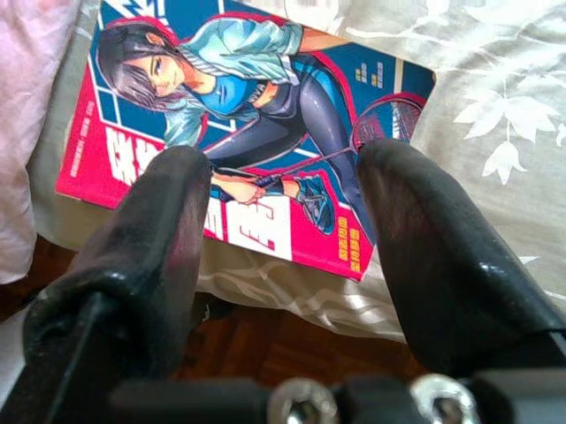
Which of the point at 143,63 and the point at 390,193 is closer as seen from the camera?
the point at 390,193

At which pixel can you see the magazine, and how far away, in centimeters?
[256, 150], 23.2 centimeters

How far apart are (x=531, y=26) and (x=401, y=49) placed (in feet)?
0.337

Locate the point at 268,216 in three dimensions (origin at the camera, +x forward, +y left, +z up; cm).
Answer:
(23.8, 0.8, -0.5)

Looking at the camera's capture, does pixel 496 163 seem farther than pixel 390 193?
Yes

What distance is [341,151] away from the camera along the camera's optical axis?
23.5cm

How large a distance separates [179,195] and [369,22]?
228mm

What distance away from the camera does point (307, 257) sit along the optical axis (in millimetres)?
243

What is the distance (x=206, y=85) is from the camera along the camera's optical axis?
0.740 feet

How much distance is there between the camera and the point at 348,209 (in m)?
0.241

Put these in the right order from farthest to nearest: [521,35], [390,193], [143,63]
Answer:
1. [521,35]
2. [143,63]
3. [390,193]

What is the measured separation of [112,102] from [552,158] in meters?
0.317

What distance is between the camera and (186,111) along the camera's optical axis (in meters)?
0.227

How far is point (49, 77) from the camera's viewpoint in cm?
21.1

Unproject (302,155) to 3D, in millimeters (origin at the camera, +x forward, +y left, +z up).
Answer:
(234, -15, 36)

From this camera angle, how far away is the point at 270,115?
229 mm

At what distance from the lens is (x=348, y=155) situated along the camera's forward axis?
0.236m

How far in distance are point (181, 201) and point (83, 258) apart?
0.066 feet
